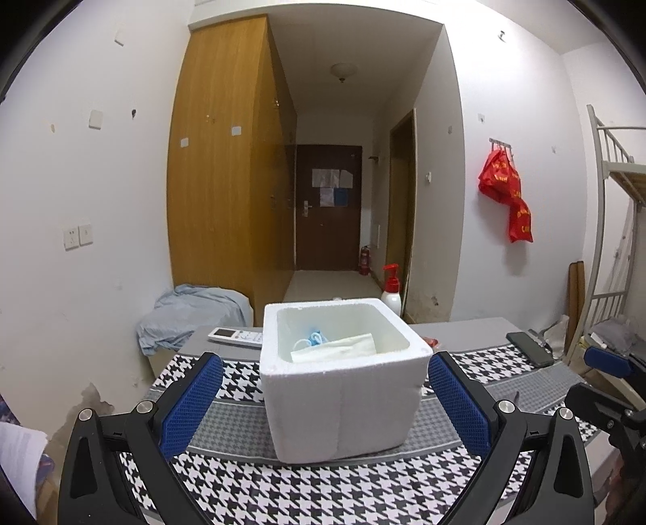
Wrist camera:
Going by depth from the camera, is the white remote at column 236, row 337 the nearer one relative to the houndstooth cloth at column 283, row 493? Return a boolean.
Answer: False
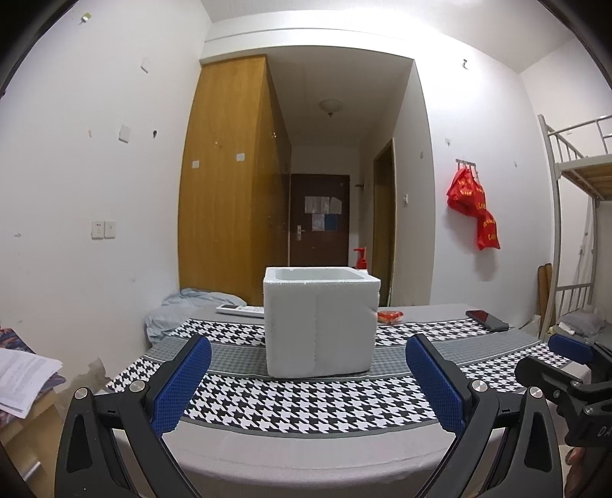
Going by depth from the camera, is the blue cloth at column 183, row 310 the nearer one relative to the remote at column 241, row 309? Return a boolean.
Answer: False
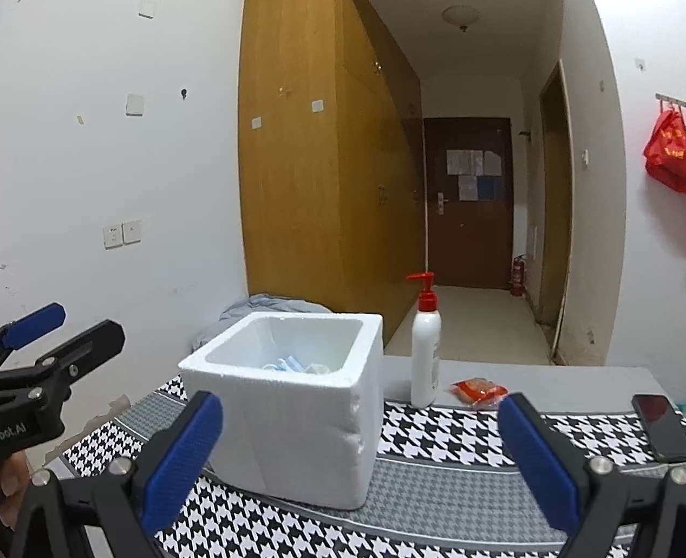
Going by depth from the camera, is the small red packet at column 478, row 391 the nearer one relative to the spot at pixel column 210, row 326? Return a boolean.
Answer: True
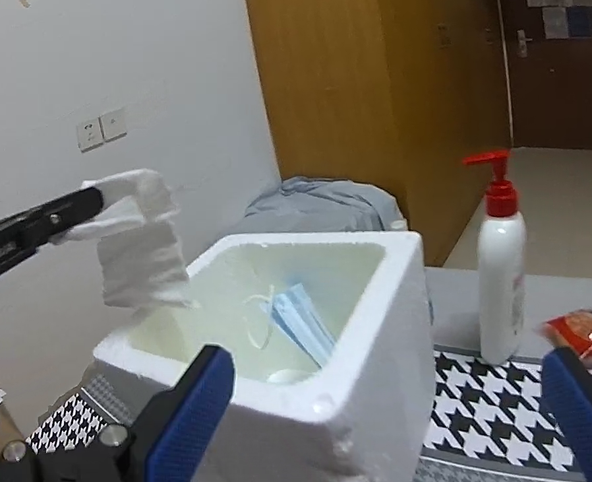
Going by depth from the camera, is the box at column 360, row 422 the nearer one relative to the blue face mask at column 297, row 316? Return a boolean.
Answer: True
